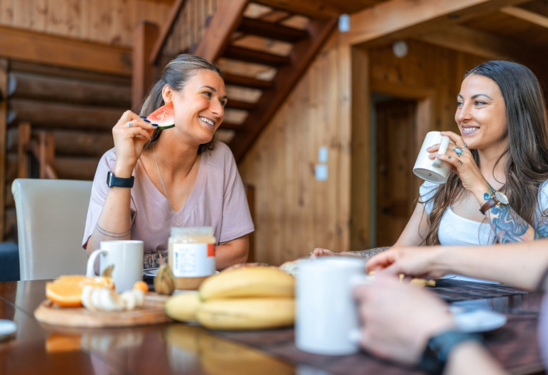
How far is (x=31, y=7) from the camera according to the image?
5.66 m

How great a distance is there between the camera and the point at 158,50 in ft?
14.7

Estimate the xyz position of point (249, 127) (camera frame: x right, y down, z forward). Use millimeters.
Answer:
(-283, -697, 5535)

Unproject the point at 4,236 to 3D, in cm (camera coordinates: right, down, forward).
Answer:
(-319, 58, 566)

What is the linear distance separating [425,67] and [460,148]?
164 inches

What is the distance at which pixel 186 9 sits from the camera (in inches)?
183

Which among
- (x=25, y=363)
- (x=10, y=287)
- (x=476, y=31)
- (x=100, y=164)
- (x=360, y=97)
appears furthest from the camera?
(x=476, y=31)

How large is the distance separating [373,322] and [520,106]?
141cm

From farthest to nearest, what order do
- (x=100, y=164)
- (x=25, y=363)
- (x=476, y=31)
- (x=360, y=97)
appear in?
(x=476, y=31)
(x=360, y=97)
(x=100, y=164)
(x=25, y=363)

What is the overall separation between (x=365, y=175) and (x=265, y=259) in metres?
1.72

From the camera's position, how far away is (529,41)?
5.88m

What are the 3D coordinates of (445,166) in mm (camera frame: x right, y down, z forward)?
(530, -64, 1479)

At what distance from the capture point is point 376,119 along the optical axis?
6.04 metres

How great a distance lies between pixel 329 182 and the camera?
4715 millimetres

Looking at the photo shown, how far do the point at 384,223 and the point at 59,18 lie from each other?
15.4ft

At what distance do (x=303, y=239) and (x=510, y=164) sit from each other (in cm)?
347

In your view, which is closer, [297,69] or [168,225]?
[168,225]

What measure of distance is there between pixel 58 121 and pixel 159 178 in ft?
15.3

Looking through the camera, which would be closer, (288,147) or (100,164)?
(100,164)

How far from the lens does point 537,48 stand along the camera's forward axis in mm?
6016

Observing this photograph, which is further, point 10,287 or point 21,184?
point 21,184

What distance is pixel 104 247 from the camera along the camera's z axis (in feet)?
3.29

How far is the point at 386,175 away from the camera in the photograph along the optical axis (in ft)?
19.2
